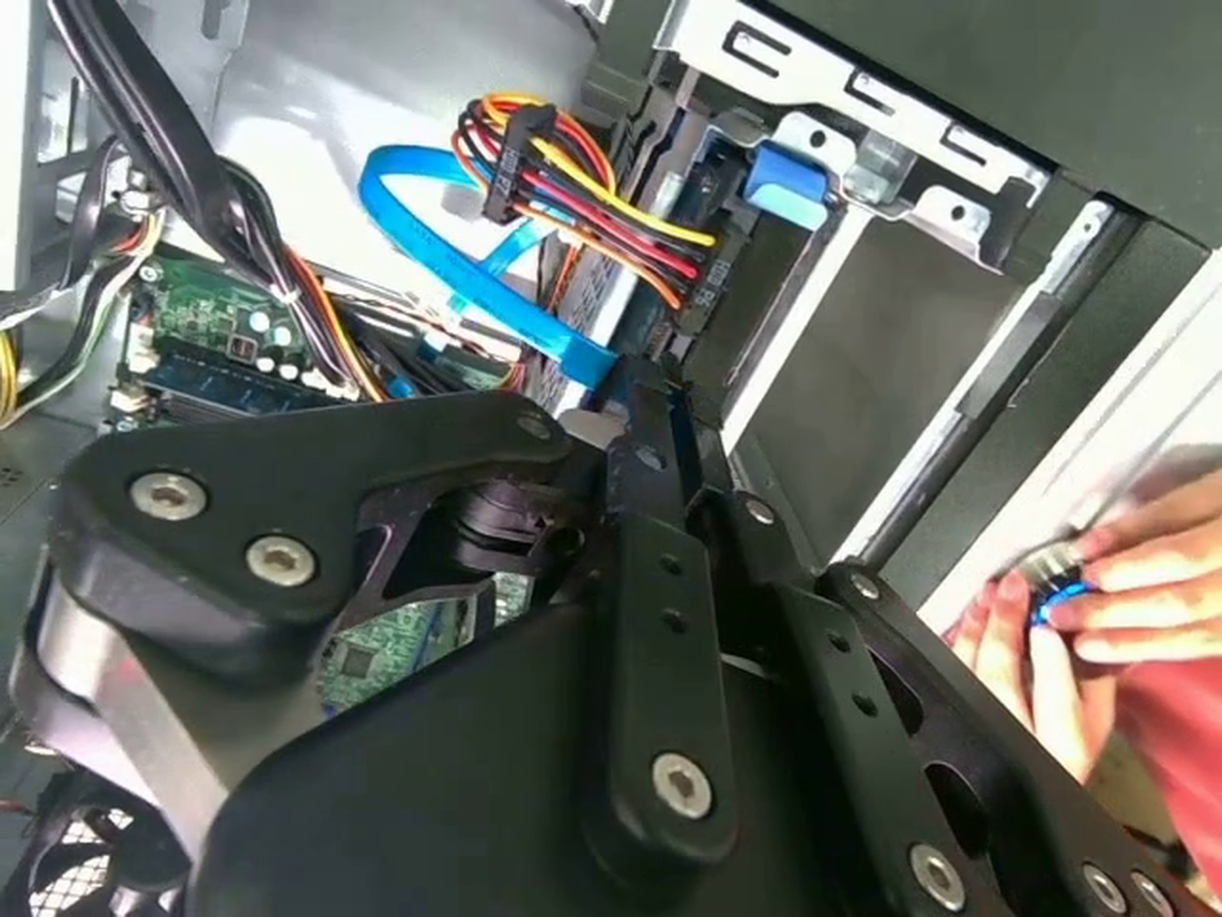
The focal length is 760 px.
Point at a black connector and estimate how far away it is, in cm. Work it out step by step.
Position in the image: (531, 123)
Endpoints: (491, 221), (538, 108)
Size in the image = √((538 − 491)² + (221 − 108)²) = 122 px
Actual size ≈ 2.5 cm
Distance from the camera = focal length × actual size ÷ size in the image = 760 × 2.5 ÷ 122 = 15.6 cm
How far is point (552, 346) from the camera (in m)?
0.153
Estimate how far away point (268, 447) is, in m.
0.080
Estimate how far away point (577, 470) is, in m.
0.115
